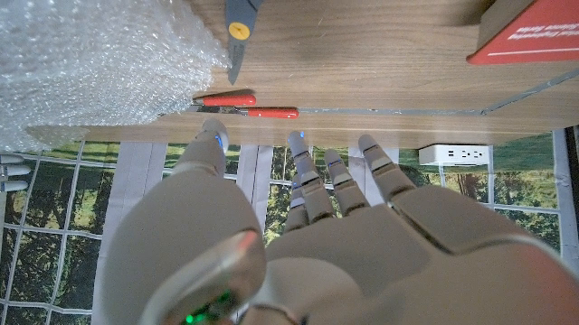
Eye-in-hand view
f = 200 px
Relative to the camera, the spot at pixel (468, 89) sits at a depth of 0.266 metres.
In this image, the depth of the spot at pixel (255, 94) is roughly 0.298 metres.
The distance from the camera to the spot at pixel (515, 211) is 0.542 metres.
The estimated depth of the spot at pixel (255, 44) from the camera is 0.198 metres.
In the depth comparison of the spot at pixel (403, 147) and the spot at pixel (219, 31), the closer one is the spot at pixel (219, 31).
The segment joining the spot at pixel (255, 44) and the spot at pixel (403, 147) has a length of 0.544 metres.
Relative to the camera, the spot at pixel (495, 144) sits at a depth of 0.523 metres.
As the crow flies, the spot at pixel (468, 89) to the spot at pixel (219, 31) is 0.314 metres.
